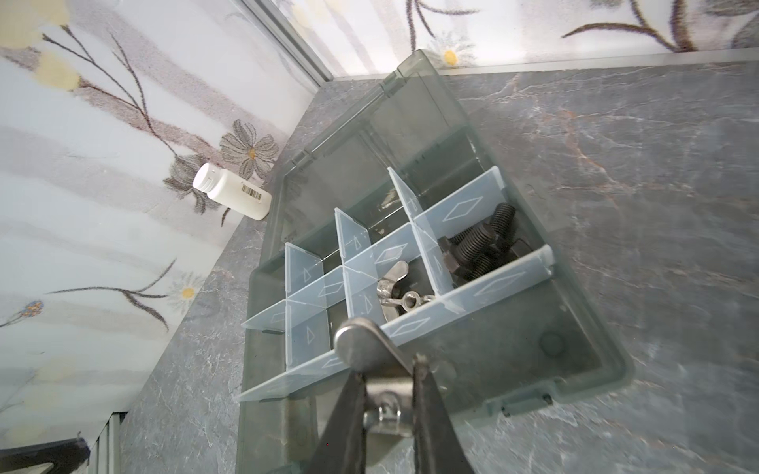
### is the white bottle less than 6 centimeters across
yes

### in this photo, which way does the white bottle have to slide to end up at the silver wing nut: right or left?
right

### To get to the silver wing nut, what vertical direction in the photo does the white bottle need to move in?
down

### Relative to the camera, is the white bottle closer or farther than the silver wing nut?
farther

